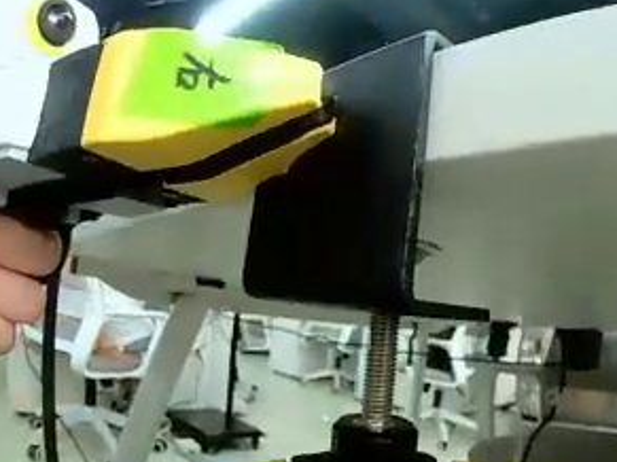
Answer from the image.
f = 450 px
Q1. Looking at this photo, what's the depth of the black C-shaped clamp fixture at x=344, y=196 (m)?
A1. 0.087 m.

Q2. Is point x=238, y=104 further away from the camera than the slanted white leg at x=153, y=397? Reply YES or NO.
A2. NO.

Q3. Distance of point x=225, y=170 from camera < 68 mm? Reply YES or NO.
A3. NO.

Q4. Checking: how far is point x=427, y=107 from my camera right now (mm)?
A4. 77 mm.

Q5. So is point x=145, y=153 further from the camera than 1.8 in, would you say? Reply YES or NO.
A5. YES.

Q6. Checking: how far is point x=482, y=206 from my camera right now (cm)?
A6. 8.9 cm.

